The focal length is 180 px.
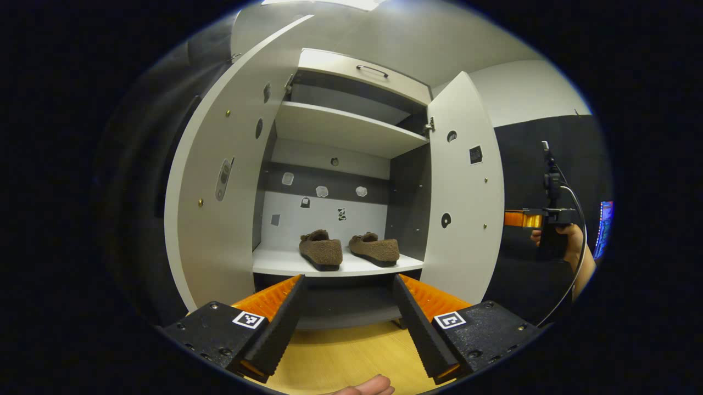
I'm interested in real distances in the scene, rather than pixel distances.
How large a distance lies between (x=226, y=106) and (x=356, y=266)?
17.32 inches

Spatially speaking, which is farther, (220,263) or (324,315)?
(324,315)

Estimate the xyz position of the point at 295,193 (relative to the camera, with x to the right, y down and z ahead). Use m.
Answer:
(-0.195, -0.028, 0.598)

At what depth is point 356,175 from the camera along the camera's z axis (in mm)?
663

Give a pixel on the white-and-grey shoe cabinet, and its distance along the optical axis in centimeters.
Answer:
(351, 124), 46.1 centimeters

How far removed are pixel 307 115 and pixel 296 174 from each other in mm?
248

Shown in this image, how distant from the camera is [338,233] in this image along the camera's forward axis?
65.0 centimetres

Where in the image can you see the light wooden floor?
(340,357)

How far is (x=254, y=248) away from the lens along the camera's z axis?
0.447 metres

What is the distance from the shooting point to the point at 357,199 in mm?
669

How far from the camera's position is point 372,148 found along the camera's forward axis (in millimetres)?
620

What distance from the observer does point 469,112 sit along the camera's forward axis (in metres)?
0.324

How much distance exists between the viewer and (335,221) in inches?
25.44

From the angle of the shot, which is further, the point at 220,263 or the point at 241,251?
the point at 241,251

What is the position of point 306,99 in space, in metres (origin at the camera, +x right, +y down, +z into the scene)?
(-0.167, -0.430, 0.539)

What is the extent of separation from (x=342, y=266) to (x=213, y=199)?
34.7cm

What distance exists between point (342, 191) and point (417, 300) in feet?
1.865

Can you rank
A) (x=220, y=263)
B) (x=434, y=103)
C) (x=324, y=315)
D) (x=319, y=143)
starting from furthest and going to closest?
(x=319, y=143) → (x=434, y=103) → (x=324, y=315) → (x=220, y=263)

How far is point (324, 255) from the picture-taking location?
355 millimetres
